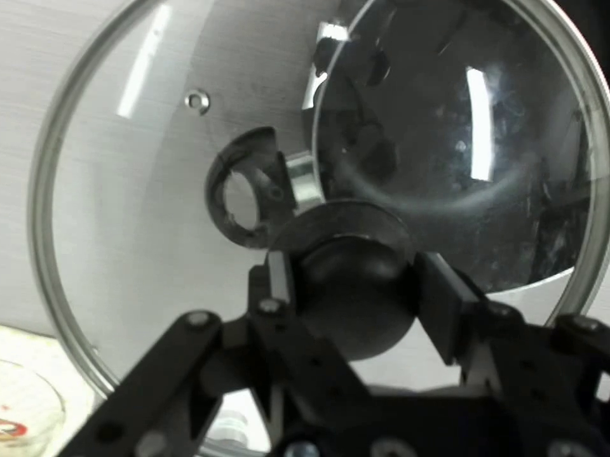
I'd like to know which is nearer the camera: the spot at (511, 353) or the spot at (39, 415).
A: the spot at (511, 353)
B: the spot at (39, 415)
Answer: A
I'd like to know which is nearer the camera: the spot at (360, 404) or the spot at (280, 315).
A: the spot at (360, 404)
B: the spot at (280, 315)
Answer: A
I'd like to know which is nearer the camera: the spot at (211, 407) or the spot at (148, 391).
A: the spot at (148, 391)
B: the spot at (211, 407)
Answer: A
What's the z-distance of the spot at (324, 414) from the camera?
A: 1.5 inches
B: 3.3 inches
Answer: B
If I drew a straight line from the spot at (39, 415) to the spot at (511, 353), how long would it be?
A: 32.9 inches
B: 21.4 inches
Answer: B
